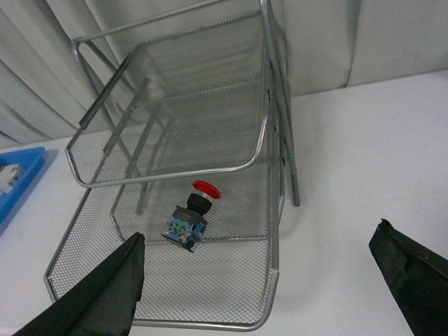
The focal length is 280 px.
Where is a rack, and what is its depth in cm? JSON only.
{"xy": [178, 97], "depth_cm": 52.2}
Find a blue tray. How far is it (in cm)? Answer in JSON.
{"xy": [30, 159], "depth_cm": 72.9}
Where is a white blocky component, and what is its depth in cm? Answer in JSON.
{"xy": [11, 173], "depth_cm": 67.7}
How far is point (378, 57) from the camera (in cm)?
49.6
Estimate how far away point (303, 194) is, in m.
0.432
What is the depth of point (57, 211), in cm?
58.3
